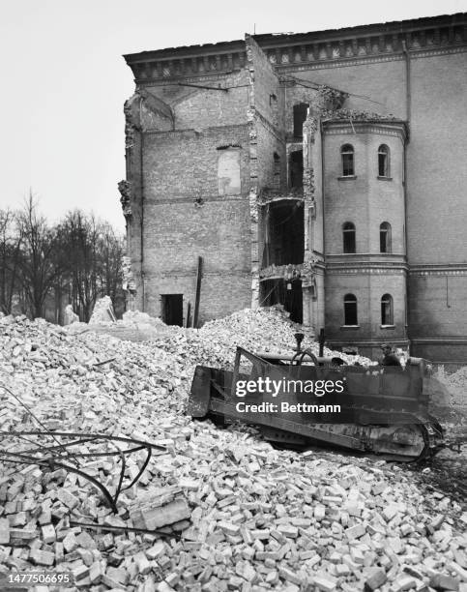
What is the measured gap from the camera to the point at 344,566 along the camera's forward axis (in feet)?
23.6

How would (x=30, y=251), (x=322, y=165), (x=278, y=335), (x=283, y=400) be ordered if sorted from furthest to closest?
(x=30, y=251)
(x=322, y=165)
(x=278, y=335)
(x=283, y=400)

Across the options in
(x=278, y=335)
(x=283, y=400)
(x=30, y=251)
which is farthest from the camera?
(x=30, y=251)

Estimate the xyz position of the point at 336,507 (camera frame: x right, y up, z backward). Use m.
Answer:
(1.52, -3.09, -8.59)

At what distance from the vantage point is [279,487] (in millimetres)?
8875

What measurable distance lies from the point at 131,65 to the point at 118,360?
2436cm

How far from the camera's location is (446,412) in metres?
17.6

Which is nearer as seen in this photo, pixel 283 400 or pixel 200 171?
pixel 283 400

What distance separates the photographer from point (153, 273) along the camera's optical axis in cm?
2861

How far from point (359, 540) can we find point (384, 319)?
65.1ft

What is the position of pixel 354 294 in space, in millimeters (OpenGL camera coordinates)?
(5493, 66, -26672)

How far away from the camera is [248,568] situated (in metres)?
7.07

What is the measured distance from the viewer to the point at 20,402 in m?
9.80

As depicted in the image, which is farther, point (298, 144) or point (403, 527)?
point (298, 144)

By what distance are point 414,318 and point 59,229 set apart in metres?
27.1

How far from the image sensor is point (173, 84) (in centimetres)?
3225

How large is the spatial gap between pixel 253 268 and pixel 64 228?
946 inches

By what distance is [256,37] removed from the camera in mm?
30391

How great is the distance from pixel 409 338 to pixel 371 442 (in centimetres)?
1809

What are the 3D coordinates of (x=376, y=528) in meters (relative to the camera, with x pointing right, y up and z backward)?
(2.00, -3.25, -8.20)

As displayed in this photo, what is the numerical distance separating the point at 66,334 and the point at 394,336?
16924 mm

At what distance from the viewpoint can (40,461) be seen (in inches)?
315

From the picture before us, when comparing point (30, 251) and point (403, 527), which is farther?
point (30, 251)
